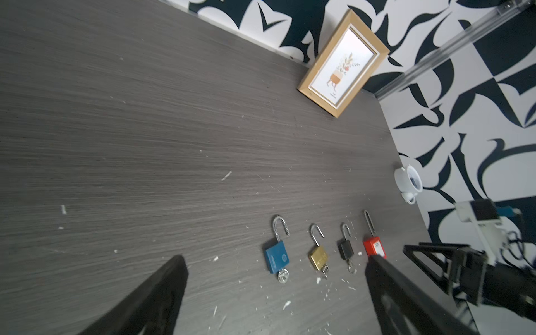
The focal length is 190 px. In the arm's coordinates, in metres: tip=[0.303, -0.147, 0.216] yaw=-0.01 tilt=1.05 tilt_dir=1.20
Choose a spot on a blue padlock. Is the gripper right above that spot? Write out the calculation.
Blue padlock: at (276, 256)
Where the gripper would land: (192, 267)
Offset right in the picture ≈ 0.122 m
Offset up in the picture ≈ 0.013 m
Picture right, in the arm's axes = (cos(yaw), sin(yaw)) = (cos(-0.01), sin(-0.01)) = (1.000, -0.010)
Picture up, in the arm's axes = (-sin(yaw), cos(yaw)) = (0.010, 1.000)
Move = offset right · picture right + offset up · picture up = 0.122 · (1.000, -0.010) + 0.013 · (0.010, 1.000) = (0.122, 0.012) m
Target = tip + move = (0.303, -0.147) + (0.122, 0.012) = (0.425, -0.135) m
Length of the move = √(0.122² + 0.012²) = 0.123 m
Lined up (within 0.02 m)? 0.123 ≥ 0.02, so no
